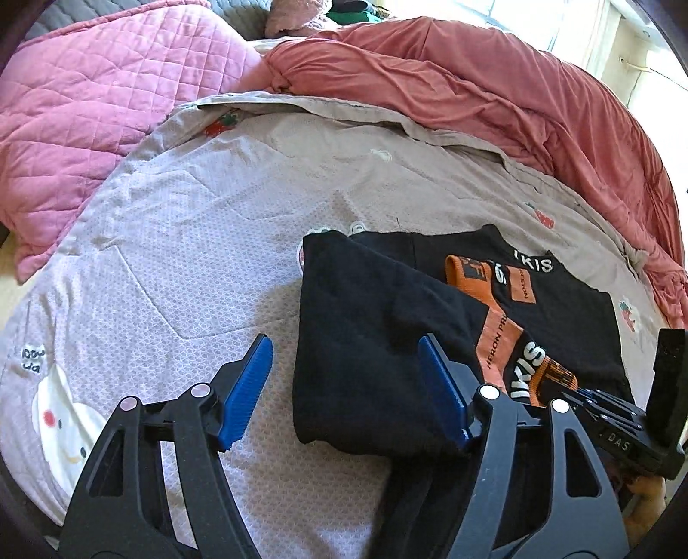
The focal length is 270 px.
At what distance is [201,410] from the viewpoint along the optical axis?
6.3cm

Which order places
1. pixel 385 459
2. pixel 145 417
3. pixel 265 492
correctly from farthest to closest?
1. pixel 385 459
2. pixel 265 492
3. pixel 145 417

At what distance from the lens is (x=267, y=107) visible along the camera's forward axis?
0.344 metres

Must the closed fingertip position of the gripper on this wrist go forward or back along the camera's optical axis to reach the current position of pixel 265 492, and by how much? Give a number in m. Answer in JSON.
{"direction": "back", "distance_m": 0.020}

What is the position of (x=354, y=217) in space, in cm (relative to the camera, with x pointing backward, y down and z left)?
(-26.6, -5.9, -1.2)

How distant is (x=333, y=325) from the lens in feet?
0.514

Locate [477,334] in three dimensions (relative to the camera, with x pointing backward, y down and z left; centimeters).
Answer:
(-17.8, 4.5, -10.1)

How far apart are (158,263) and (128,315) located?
55 millimetres

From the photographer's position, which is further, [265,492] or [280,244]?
[280,244]

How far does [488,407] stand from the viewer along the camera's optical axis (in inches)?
2.48

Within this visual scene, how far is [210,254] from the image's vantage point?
0.211 m

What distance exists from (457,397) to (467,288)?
15.5 cm

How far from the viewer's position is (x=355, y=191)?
296 mm

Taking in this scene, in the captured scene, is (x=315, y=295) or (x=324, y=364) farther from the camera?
(x=315, y=295)

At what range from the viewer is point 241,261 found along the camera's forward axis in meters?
0.215

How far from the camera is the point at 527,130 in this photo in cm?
43.6

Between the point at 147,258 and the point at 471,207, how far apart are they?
0.389 meters

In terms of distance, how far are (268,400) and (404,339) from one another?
93mm

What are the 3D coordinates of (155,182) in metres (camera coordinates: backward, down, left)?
(-0.247, -0.112, 0.226)

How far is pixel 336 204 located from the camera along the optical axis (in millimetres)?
273

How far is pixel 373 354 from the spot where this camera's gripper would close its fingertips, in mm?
25

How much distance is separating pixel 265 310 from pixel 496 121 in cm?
60.6

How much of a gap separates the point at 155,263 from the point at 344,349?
0.179m

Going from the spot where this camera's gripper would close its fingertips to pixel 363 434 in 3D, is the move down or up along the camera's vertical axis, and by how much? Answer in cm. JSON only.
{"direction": "down", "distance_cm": 4.5}

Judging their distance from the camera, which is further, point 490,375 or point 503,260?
point 503,260

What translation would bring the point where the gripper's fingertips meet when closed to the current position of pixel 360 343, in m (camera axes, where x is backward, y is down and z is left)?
(-0.019, 0.005, -0.011)

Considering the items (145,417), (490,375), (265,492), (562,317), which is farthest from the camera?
(562,317)
